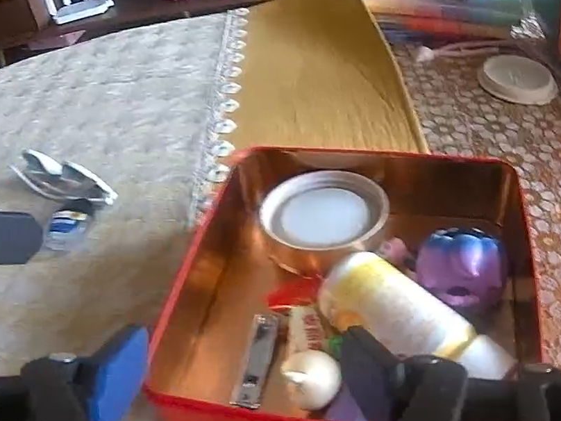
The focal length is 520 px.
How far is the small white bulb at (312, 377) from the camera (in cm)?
26.4
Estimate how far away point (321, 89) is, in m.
0.500
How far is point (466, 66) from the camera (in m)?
0.500
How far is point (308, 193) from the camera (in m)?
0.328
